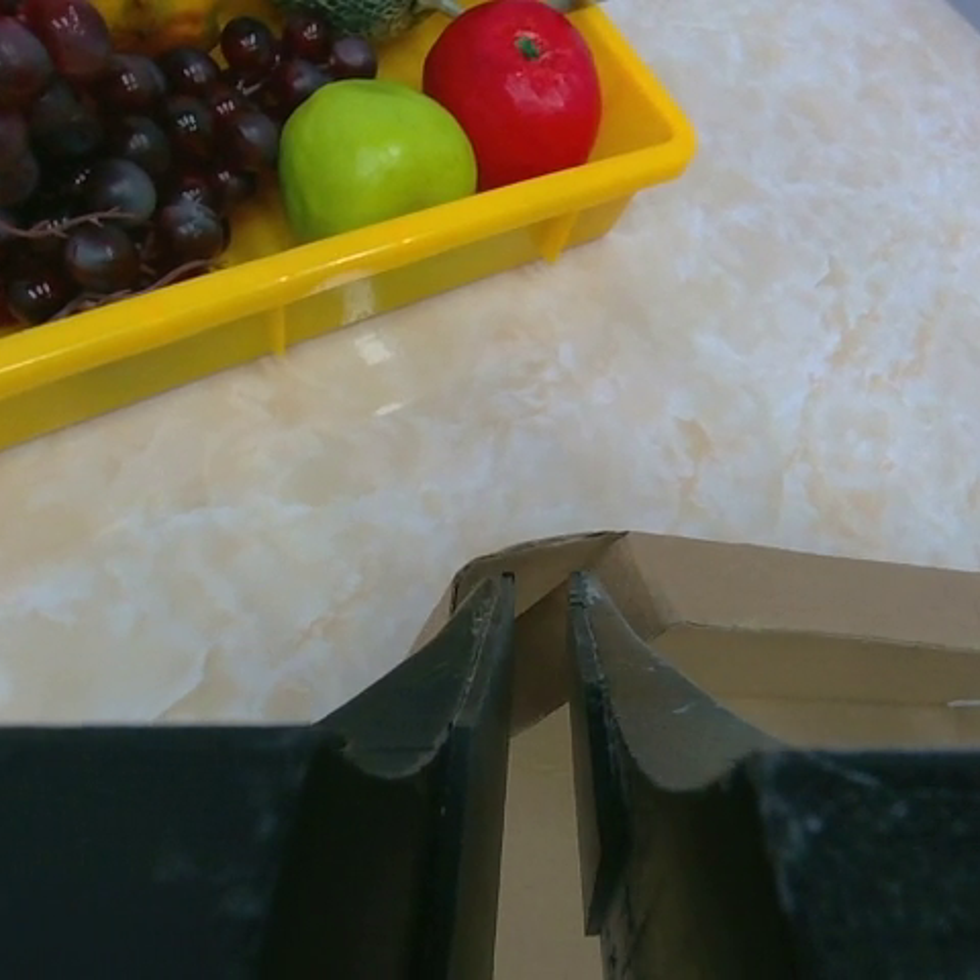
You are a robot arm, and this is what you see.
<question>A hand reaching in from which edge of the photo is less likely to knock the box at pixel (715, 601), right or left?</question>
<answer>Left.</answer>
<question>If I flick the box at pixel (715, 601) sideways toward whichever left-or-right border of the image is farthest, does it go left or right?</question>
<answer>Left.</answer>
